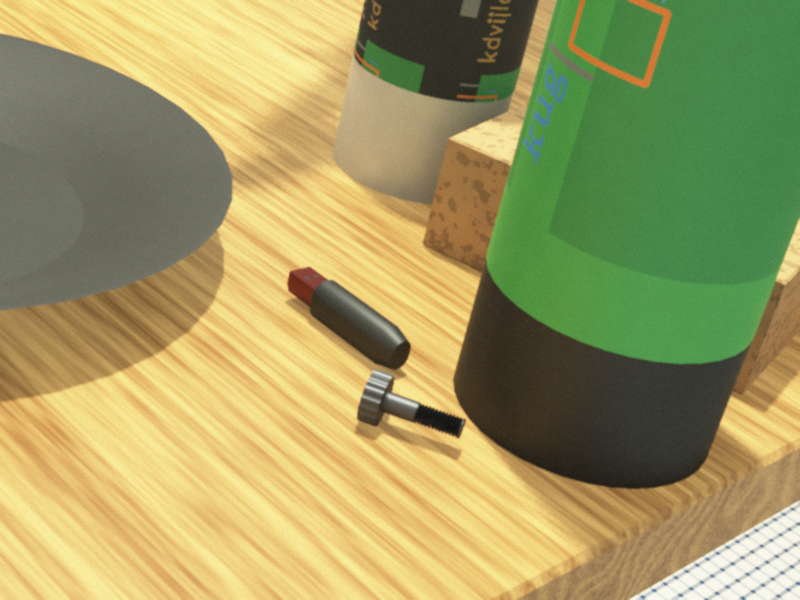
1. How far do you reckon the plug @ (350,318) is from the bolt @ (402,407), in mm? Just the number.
43
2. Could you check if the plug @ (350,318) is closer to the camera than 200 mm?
No
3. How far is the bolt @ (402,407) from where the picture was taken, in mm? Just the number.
381
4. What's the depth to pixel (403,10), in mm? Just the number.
490
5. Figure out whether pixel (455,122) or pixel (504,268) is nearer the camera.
pixel (504,268)
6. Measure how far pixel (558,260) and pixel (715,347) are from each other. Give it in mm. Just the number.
47
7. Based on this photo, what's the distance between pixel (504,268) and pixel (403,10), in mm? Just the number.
144
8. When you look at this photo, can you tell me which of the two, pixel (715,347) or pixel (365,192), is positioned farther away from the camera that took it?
pixel (365,192)
